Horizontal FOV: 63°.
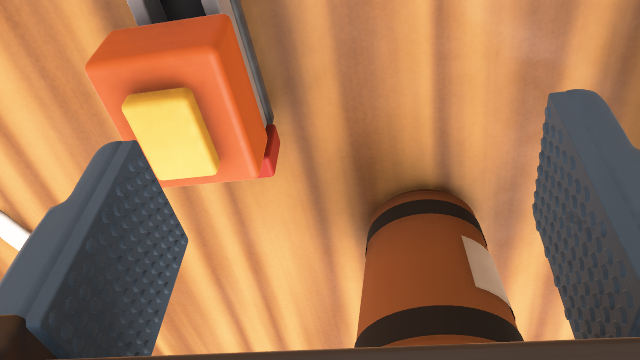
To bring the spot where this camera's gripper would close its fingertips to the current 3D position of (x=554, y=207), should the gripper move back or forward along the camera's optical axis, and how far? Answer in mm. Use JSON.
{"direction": "back", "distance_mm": 19}

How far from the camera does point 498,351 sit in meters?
0.06

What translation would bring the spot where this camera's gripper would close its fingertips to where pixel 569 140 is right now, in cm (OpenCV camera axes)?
(4.3, -0.7, -3.2)

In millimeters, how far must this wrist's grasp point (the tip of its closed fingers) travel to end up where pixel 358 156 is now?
128

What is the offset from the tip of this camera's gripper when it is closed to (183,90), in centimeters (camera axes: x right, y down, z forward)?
(-4.7, -2.7, 2.7)

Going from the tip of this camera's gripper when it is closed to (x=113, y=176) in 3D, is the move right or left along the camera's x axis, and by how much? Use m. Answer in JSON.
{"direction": "left", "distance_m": 0.052}

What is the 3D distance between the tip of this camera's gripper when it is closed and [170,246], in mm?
50

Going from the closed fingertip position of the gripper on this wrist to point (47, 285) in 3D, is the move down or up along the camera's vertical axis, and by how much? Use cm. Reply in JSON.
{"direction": "down", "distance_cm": 2.0}

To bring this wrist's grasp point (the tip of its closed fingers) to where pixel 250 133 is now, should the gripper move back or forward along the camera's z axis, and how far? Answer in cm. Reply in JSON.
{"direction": "forward", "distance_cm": 4.9}

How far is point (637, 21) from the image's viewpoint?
0.668 feet

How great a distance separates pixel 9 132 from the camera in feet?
0.85

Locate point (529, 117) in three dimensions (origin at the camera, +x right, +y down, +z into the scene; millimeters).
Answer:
(96, -29, 237)

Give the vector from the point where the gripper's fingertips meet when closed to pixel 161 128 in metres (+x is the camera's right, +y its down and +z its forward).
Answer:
(-0.055, -0.015, 0.032)

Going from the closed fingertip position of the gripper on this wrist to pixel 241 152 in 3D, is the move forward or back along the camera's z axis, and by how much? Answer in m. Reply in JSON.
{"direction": "forward", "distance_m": 0.047}

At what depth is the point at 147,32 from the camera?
169 millimetres

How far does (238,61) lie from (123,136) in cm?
4.7

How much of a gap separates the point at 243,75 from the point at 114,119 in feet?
0.15

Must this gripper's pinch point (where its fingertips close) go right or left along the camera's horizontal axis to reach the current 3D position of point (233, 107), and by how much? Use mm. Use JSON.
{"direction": "left", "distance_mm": 33}

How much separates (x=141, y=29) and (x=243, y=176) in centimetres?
6.0

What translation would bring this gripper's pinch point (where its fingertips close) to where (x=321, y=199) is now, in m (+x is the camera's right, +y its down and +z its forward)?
(-0.005, 0.011, 0.149)
